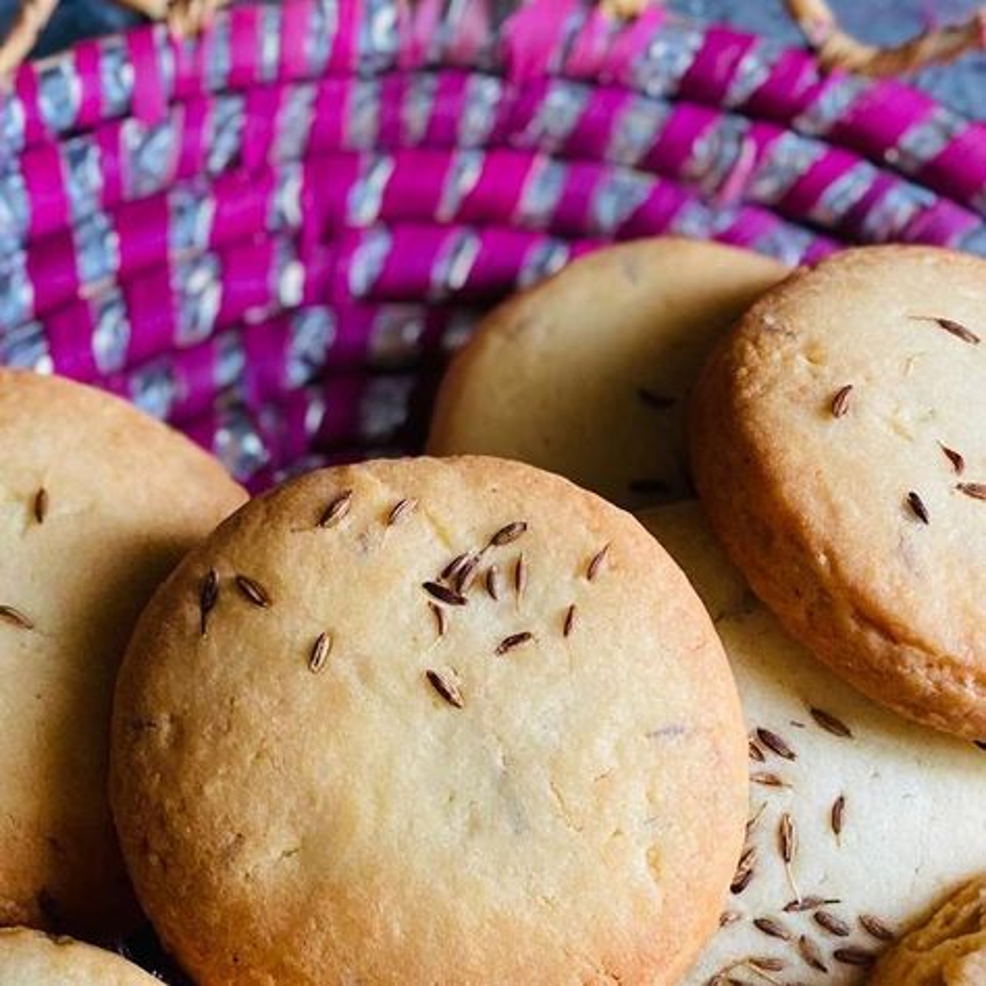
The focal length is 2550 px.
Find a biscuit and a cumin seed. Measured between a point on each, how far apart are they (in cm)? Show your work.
Biscuit: pixel (600, 365), depth ≈ 27.8 cm
Cumin seed: pixel (206, 598), depth ≈ 23.4 cm
Offset across the image ≈ 4.5 cm
Depth offset = 27.8 - 23.4 = 4.4 cm
Straight-line distance = √(offset across the image² + depth offset²) = √(4.5² + 4.4²) = 6.3 cm
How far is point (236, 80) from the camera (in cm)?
28.6
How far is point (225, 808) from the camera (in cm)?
22.7
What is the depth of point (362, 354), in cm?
30.6
